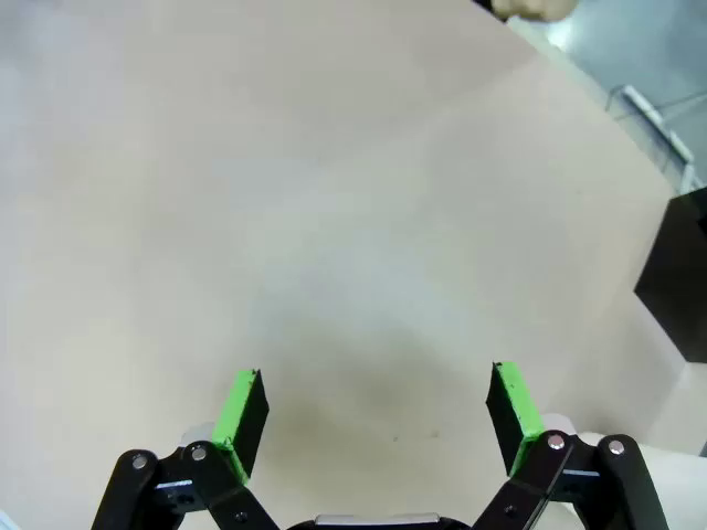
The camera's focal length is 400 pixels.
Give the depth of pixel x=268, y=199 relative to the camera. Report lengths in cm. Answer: 25.0 centimeters
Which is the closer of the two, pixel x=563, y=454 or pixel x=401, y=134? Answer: Pixel x=563, y=454
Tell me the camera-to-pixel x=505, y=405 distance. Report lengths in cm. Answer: 11.3 centimeters
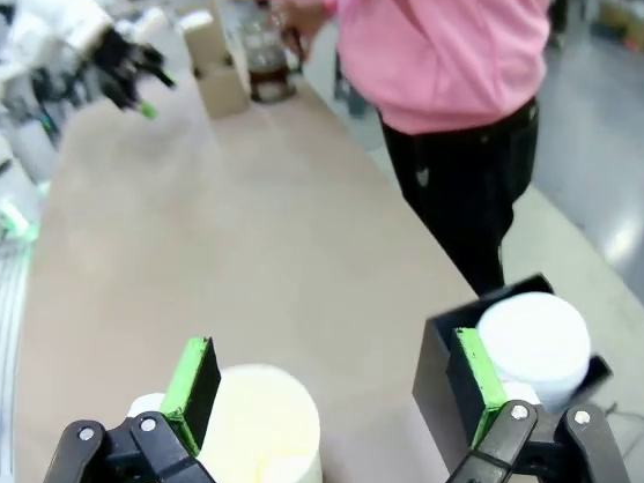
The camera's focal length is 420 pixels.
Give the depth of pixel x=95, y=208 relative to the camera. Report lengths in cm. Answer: 66.9 centimeters
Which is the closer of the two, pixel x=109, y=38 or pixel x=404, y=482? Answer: Pixel x=404, y=482
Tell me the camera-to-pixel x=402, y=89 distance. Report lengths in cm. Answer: 55.0 centimeters
